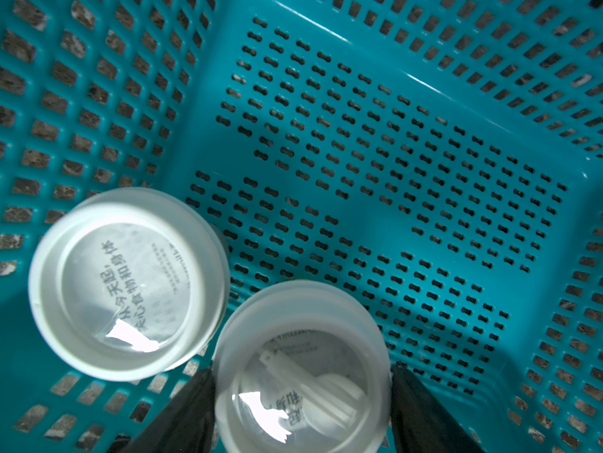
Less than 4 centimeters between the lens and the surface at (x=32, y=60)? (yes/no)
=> No.
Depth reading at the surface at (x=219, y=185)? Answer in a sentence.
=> The surface at (x=219, y=185) lies at roughly 17.4 centimeters from the camera.
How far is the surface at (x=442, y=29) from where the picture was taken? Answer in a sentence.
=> From the viewpoint of this photo, the surface at (x=442, y=29) is 14.3 centimeters away.
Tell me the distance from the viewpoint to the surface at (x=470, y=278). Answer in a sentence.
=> The estimated depth of the surface at (x=470, y=278) from the camera is 19.0 centimeters.
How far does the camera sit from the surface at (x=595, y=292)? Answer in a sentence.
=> The surface at (x=595, y=292) is at a depth of 16.9 centimeters.
